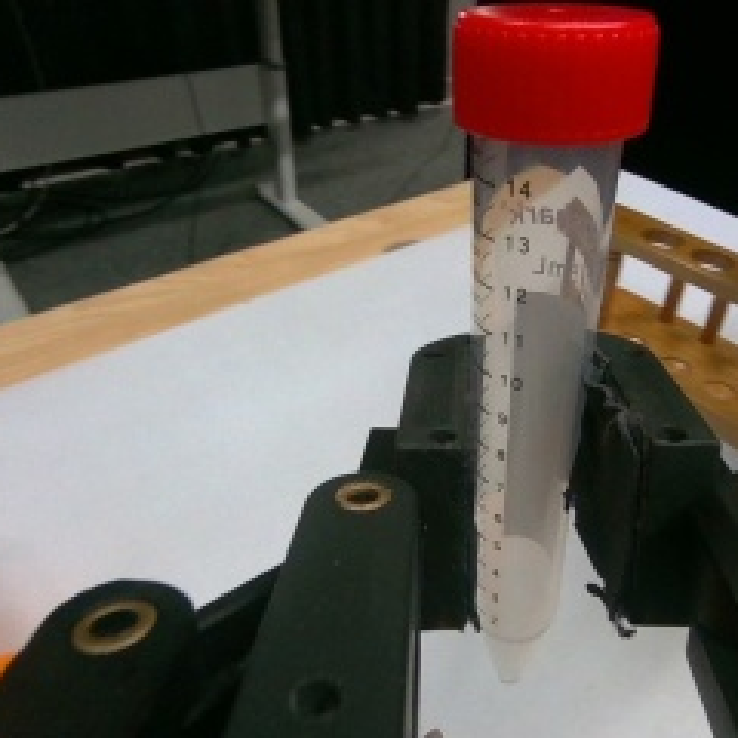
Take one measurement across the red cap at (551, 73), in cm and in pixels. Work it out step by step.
Actual span: about 2.1 cm
Endpoints: (453, 73), (653, 73)
Span in the image = 653 - 453 = 200 px
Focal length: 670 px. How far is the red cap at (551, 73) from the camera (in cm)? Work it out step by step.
Distance = focal length * actual span / span in the image = 670 * 2.1 / 200 = 7.0 cm
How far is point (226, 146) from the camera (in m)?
2.182
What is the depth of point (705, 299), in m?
0.472
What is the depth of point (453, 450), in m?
0.078
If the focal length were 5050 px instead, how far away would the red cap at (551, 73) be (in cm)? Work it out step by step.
Distance = focal length * actual span / span in the image = 5050 * 2.1 / 200 = 53.0 cm
